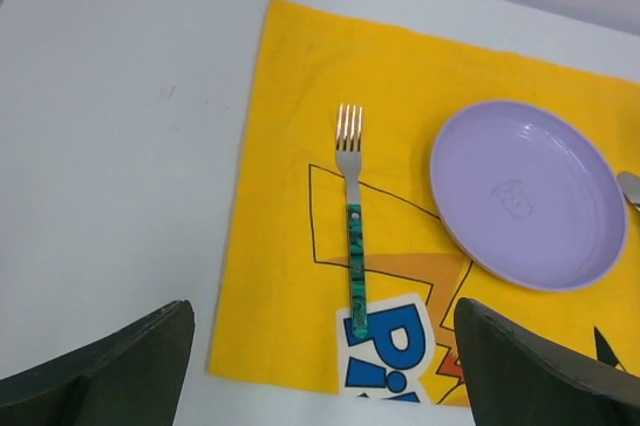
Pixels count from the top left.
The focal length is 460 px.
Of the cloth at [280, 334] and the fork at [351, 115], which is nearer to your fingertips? The cloth.
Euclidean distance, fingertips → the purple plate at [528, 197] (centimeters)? 36.4 centimetres.
